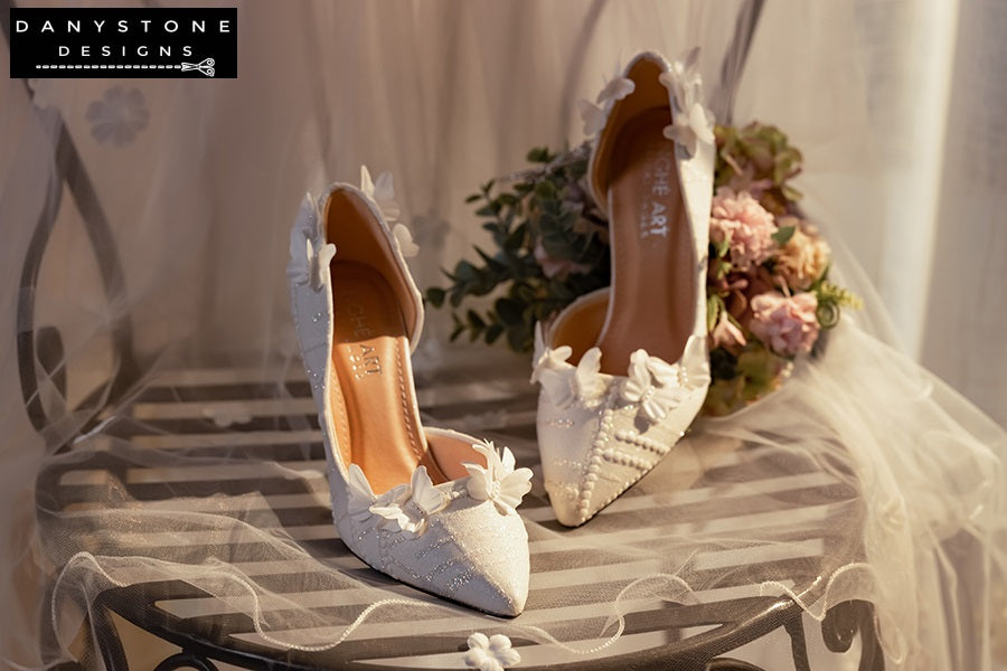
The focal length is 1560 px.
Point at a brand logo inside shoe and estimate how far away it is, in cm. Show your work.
Pixel: (657, 191)
Opposite edges: (651, 236), (662, 147)
Apparent size = √((662 - 651)² + (236 - 147)²) = 90 px
Actual size ≈ 4.5 cm
Distance = focal length · actual size / apparent size = 1560 · 4.5 / 90 = 78.0 cm
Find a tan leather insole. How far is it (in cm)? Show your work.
Pixel: (647, 248)
Opposite edges: (624, 374), (647, 112)
Apparent size = √((647 - 624)² + (374 - 112)²) = 263 px
Actual size ≈ 13.0 cm
Distance = focal length · actual size / apparent size = 1560 · 13.0 / 263 = 77.1 cm
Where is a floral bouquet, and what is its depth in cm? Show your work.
Pixel: (739, 274)
Opposite edges: (457, 264), (856, 298)
Apparent size = √((856 - 457)² + (298 - 264)²) = 400 px
Actual size ≈ 19.9 cm
Distance = focal length · actual size / apparent size = 1560 · 19.9 / 400 = 77.6 cm
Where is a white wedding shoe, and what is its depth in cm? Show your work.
Pixel: (649, 298)
Opposite edges: (592, 516), (676, 63)
Apparent size = √((676 - 592)² + (516 - 63)²) = 461 px
Actual size ≈ 22.0 cm
Distance = focal length · actual size / apparent size = 1560 · 22.0 / 461 = 74.4 cm
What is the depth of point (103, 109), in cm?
75.4
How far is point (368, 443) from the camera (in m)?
0.705
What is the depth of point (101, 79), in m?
0.750
